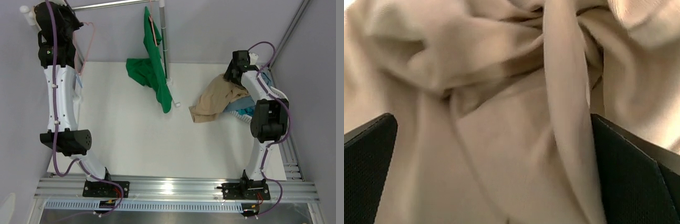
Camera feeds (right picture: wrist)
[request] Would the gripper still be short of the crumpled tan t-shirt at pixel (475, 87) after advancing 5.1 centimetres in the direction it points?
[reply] No
